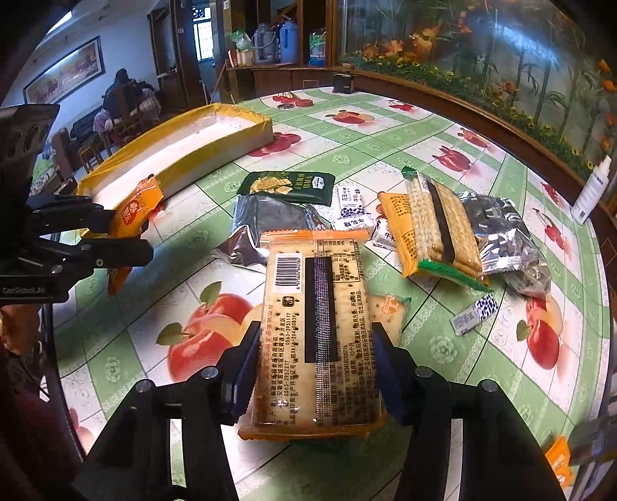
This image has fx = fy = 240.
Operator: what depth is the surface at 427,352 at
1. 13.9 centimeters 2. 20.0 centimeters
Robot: 1.
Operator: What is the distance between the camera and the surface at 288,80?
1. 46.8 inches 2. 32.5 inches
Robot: 1.
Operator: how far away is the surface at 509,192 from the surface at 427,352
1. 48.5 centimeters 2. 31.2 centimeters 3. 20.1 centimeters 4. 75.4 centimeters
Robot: 2.
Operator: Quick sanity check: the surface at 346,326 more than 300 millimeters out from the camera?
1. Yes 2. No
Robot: 2.
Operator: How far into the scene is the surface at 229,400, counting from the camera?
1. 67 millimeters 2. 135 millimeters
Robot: 1.
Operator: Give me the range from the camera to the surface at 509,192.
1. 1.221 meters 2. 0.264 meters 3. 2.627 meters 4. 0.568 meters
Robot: 2.
